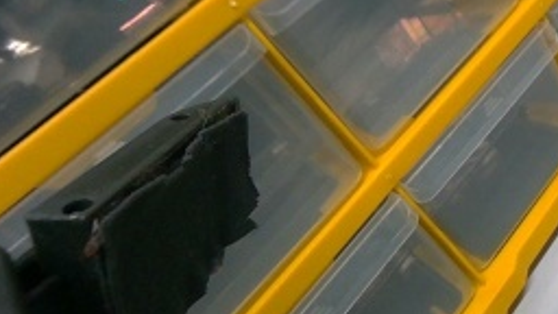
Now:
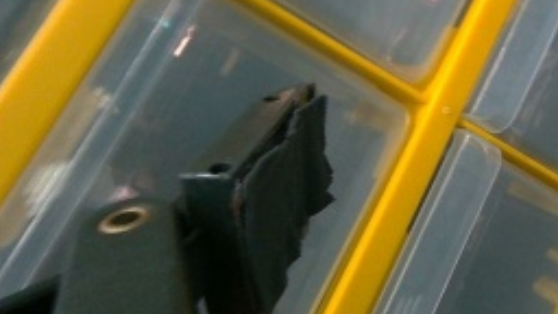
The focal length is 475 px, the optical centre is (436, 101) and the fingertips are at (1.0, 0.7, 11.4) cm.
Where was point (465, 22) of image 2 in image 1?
[420, 117]
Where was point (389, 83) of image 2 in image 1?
[350, 142]
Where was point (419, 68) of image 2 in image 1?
[377, 139]
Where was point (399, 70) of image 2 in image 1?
[361, 135]
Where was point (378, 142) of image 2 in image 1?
[329, 185]
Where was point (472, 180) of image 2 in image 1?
[391, 234]
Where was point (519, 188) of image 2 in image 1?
[423, 251]
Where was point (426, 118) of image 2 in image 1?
[372, 178]
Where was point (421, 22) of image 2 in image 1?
[390, 95]
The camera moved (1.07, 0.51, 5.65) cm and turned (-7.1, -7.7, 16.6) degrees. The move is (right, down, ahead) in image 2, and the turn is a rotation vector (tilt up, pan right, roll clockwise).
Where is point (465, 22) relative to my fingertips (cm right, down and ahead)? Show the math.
In image 1: (420, 117)
Lens distortion: small
With the camera's turn undone = (420, 117) rotated by (7.1, 7.7, -16.6) degrees = (480, 53)
Parallax in y = 53 - 22 = 31 px
Pixels from centre = 53 - 101 = -48 px
Depth = (focal length * move down - pixels from centre * move ahead) / parallax = (475 * 0.51 - (-48) * 5.65) / 31 = (242.25 - (-271.2)) / 31 = 513.45 / 31 = 16.6 cm
Right of the camera = (x - centre x) * depth / focal length = (465 - 436) * 16.6 / 475 = 1.0 cm
Down from the camera = (y - centre y) * depth / focal length = (22 - 101) * 16.6 / 475 = -2.8 cm
Offset = (right, down, depth) - fingertips = (1.0, -2.8, 16.6) - (1.0, 0.7, 11.4) = (0.0, -3.5, 5.2) cm
Between the fingers? no
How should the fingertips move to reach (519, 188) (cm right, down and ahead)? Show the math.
In image 1: (423, 251)
Lens distortion: small
With the camera's turn undone = (423, 251) rotated by (7.1, 7.7, -16.6) degrees = (520, 179)
Parallax in y = 179 - 188 = -9 px, too small to triangulate
Estimated depth ≈ 17.5 cm
Right of the camera = (x - centre x) * depth / focal length = (519 - 436) * 17.5 / 475 = 3.1 cm
Down from the camera = (y - centre y) * depth / focal length = (188 - 101) * 17.5 / 475 = 3.2 cm
Offset = (right, down, depth) - fingertips = (3.1, 3.2, 17.5) - (1.0, 0.7, 11.4) = (2.1, 2.5, 6.1) cm
Between the fingers? no
